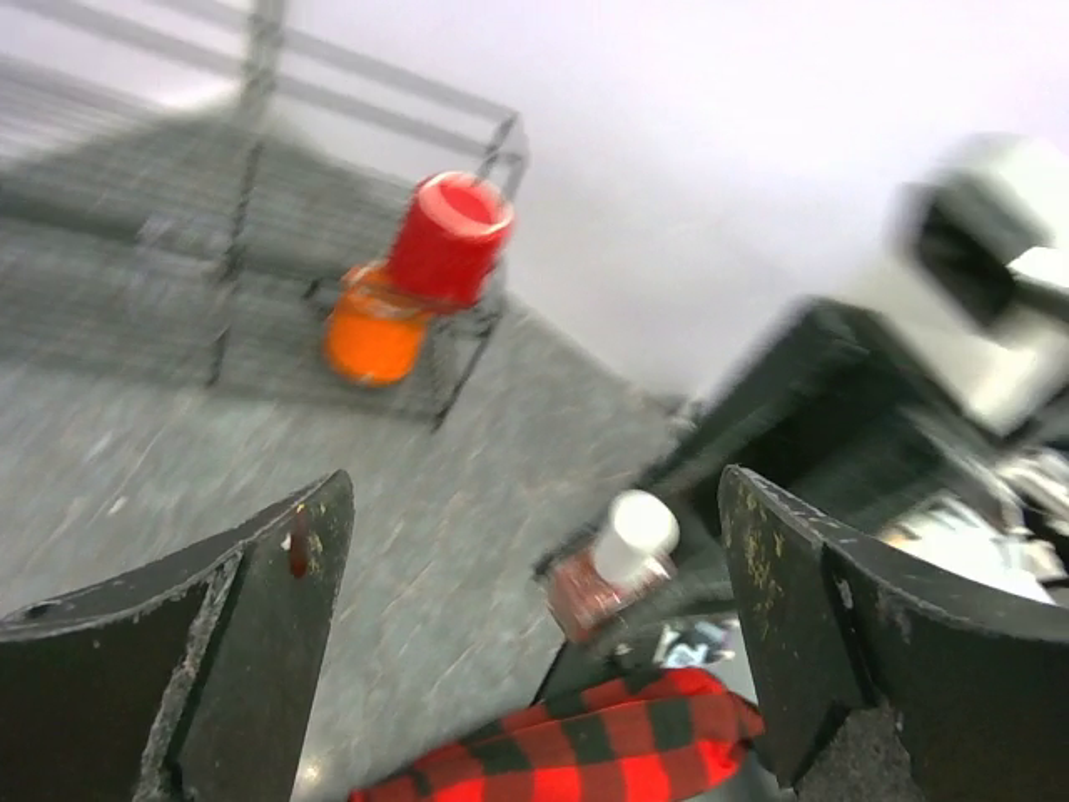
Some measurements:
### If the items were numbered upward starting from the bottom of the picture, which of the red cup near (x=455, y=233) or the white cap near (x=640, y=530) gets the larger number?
the red cup

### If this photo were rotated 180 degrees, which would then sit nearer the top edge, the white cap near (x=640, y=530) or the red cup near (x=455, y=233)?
the white cap

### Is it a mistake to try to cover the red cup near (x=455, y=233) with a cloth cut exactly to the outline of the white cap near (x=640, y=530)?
yes

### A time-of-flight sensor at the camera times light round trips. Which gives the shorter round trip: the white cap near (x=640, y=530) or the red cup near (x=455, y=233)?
the white cap

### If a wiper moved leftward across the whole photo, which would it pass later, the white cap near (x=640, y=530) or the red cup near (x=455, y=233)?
the red cup

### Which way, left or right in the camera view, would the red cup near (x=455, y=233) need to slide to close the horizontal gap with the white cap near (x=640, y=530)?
right

